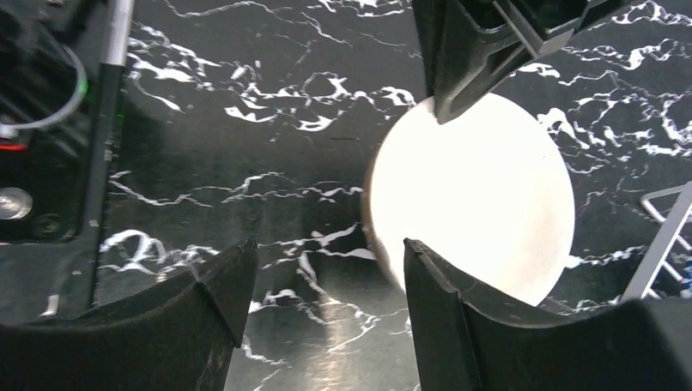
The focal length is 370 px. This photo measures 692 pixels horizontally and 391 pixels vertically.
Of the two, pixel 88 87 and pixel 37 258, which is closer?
pixel 37 258

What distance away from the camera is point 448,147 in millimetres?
197

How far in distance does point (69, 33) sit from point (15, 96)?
7.0 centimetres

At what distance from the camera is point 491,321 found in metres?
0.06

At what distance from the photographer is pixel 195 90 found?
27.2 cm

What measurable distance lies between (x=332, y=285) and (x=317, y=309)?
0.063 ft

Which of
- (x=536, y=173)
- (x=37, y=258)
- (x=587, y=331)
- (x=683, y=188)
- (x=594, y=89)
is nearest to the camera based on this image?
(x=587, y=331)

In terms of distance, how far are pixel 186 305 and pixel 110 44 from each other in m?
0.26

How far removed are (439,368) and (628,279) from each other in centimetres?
31.0

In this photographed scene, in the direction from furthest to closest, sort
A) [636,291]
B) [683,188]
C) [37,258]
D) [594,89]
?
[594,89] > [683,188] > [636,291] > [37,258]

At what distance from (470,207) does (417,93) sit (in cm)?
14.3

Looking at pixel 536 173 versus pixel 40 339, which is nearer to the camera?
pixel 40 339

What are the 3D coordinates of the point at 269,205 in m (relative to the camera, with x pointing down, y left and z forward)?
(0.007, 0.054, 0.262)

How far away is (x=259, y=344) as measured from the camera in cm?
23.8

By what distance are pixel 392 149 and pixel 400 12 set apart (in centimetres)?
21.1

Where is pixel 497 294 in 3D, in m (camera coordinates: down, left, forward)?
(0.023, -0.036, 0.087)

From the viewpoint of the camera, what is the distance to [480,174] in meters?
0.20

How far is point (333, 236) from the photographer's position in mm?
266

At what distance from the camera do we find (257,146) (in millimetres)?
271

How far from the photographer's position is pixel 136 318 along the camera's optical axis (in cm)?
7.0

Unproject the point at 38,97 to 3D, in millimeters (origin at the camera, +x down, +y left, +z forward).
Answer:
(-60, 187, 226)

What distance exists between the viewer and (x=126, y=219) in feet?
0.79
